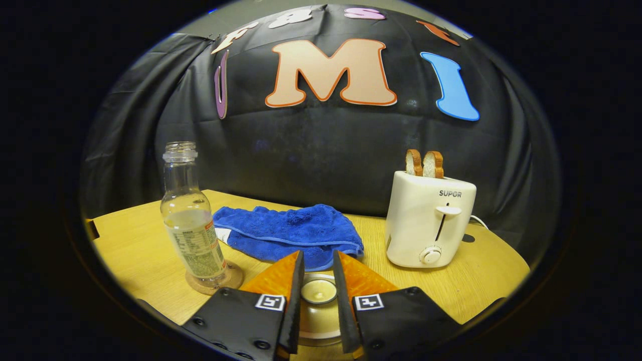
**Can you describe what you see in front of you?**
A wooden table holds a glass bottle, a crumpled blue cloth and a white toaster with bread in it, with a small round object by my gripper and large letters on a dark curtain behind.

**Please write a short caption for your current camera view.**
A robot gripper reaches over a table with a toaster, a blue cloth and a glass bottle.

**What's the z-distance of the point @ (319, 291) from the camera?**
95 mm

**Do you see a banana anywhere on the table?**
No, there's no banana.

